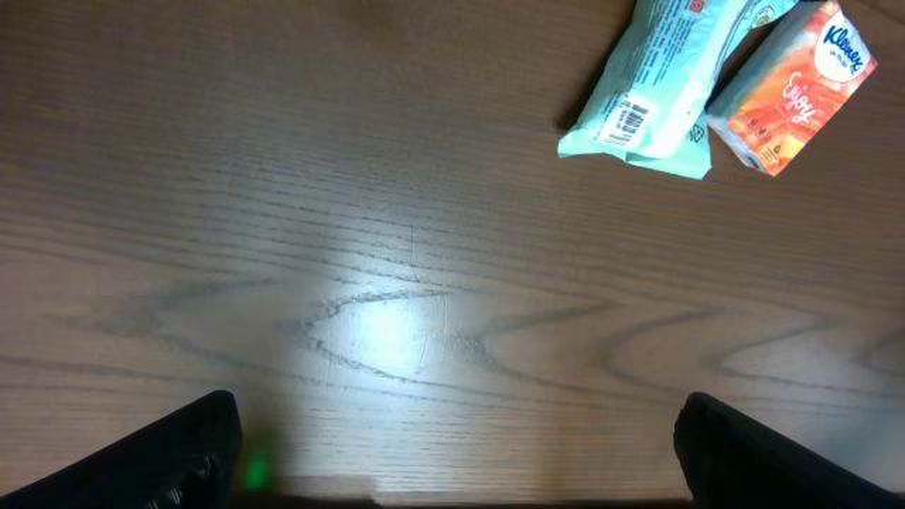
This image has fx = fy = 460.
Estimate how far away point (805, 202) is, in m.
0.305
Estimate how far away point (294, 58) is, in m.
0.221
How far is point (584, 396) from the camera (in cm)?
34.6
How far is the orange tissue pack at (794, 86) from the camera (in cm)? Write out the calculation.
Physical span ≈ 5.0 cm
Opposite edges: (756, 52), (829, 117)
Span in pixels = sqrt((829 - 756)^2 + (117 - 52)^2) = 98 px
Depth = focal length * physical span / span in pixels = 460 * 5.0 / 98 = 23.5 cm
